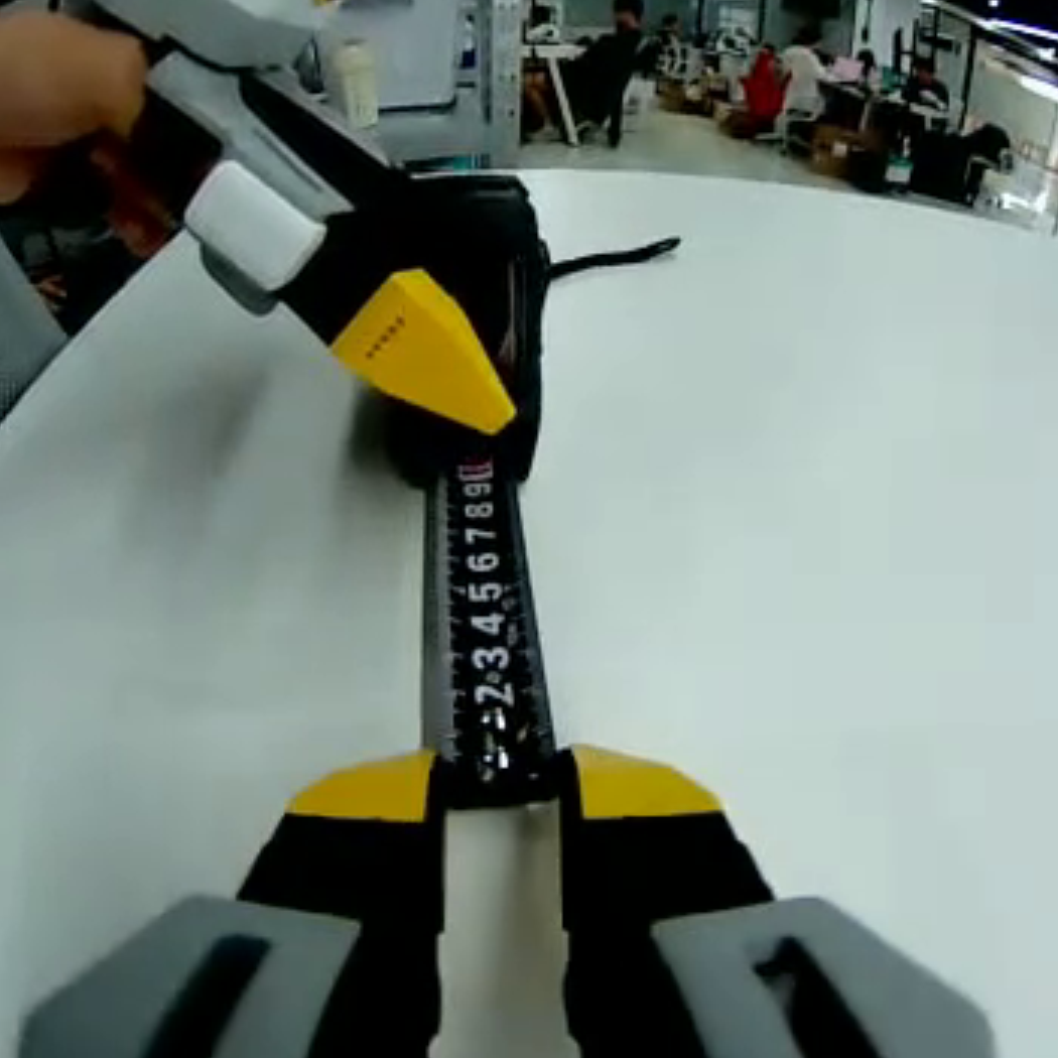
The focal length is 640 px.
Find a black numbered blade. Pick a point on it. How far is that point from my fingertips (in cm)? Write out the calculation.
Where the fingertips would meet: at (531, 741), depth ≈ 12.5 cm
Black numbered blade: at (485, 699), depth ≈ 12.6 cm
Forward = object depth - fingertip depth = 12.6 - 12.5 = 0.1 cm
Right of the fingertips ≈ -1.0 cm
Down from the fingertips ≈ -1.0 cm
Straight-line distance = √(forward² + right² + down²) = √(0.1² + (-1.0)² + (-1.0)²) = 1.4 cm
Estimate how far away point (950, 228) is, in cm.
50.3
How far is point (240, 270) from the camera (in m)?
0.14
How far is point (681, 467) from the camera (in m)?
0.21
